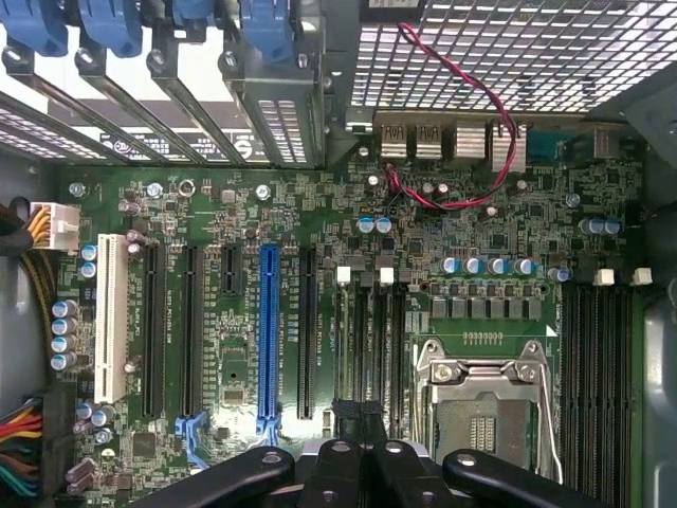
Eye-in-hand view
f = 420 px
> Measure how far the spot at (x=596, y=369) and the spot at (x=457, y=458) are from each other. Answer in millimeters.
180
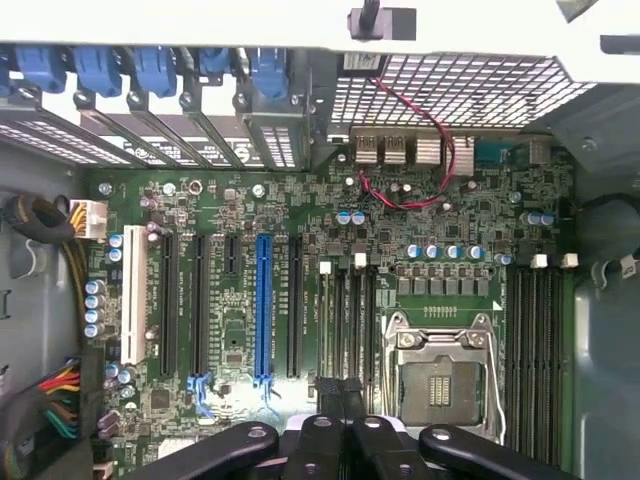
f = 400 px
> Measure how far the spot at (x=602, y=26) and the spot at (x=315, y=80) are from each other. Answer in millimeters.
103
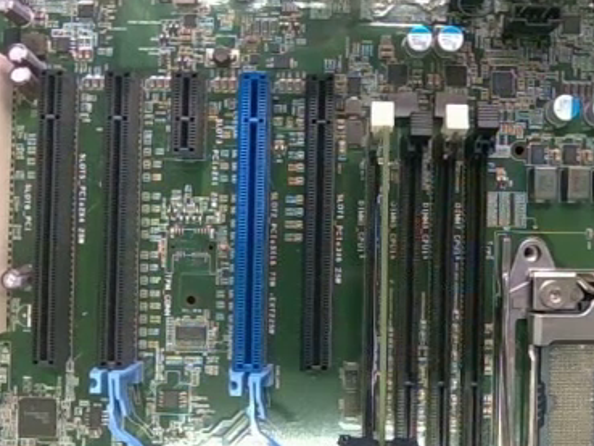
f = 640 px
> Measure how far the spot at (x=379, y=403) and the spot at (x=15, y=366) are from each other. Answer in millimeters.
116
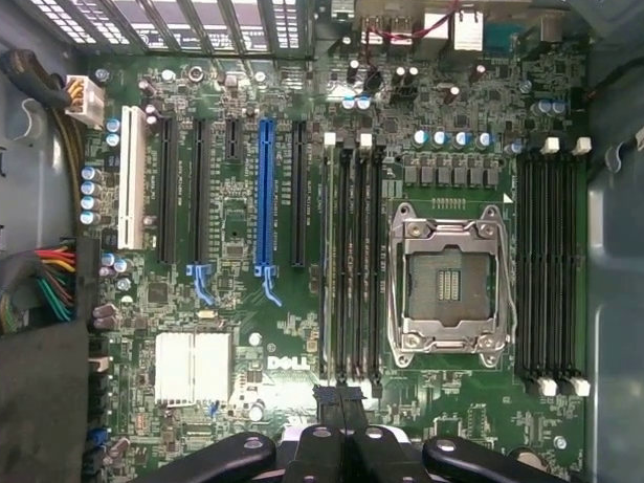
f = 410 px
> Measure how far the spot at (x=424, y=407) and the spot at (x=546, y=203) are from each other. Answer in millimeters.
153
